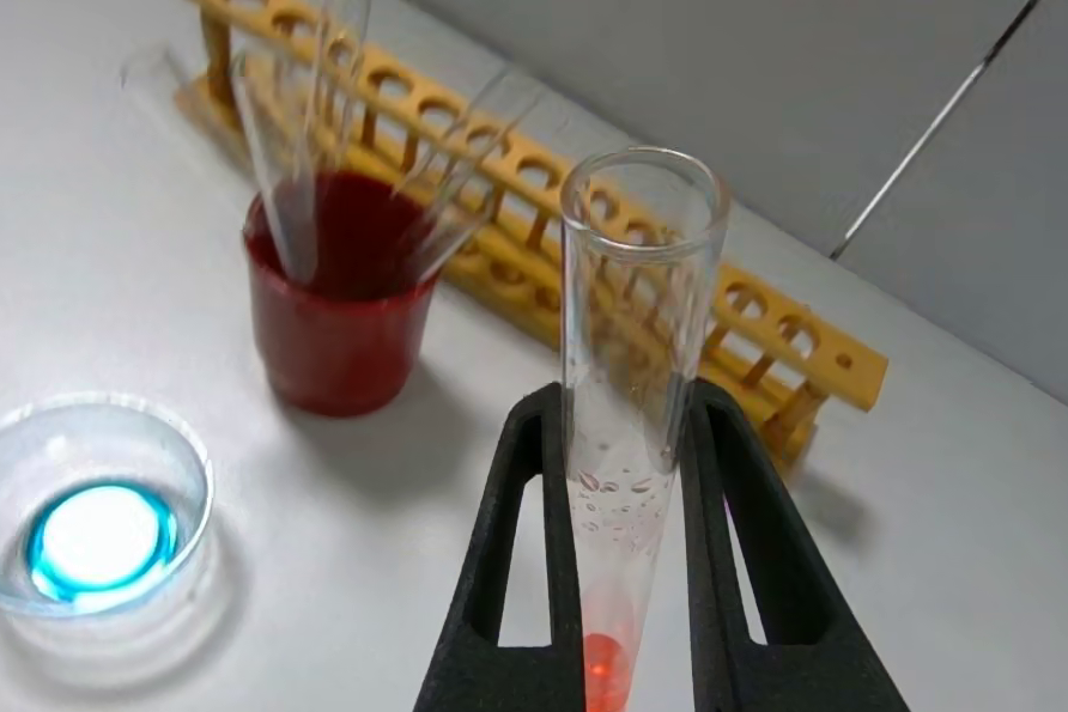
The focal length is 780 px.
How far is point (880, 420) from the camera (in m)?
0.484
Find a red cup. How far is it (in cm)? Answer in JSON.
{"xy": [341, 321], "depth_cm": 30.7}
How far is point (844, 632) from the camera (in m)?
0.093
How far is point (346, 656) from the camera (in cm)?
31.7
